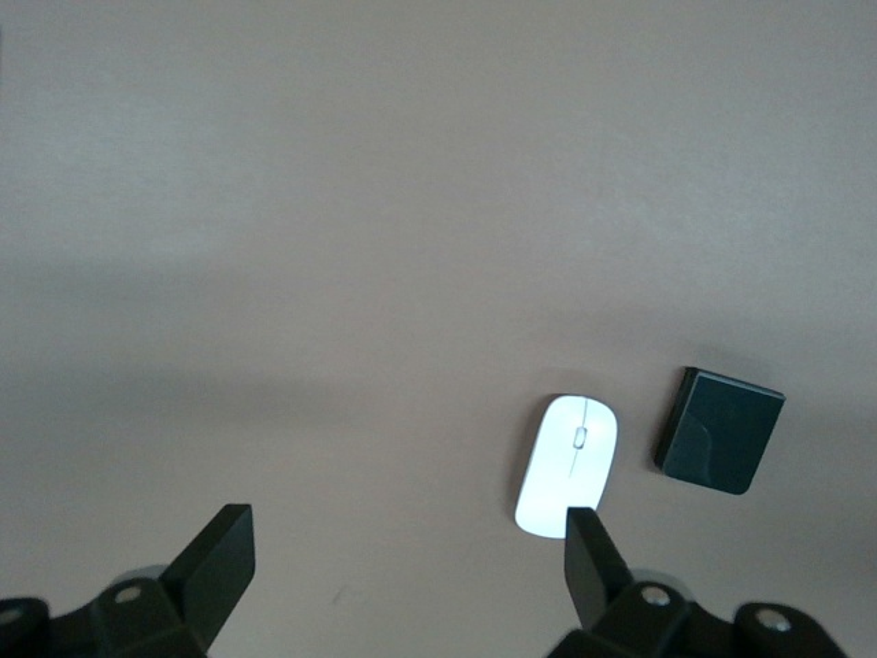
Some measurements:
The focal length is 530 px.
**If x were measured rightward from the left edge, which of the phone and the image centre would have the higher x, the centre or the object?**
the object

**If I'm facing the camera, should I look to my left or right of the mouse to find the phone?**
left

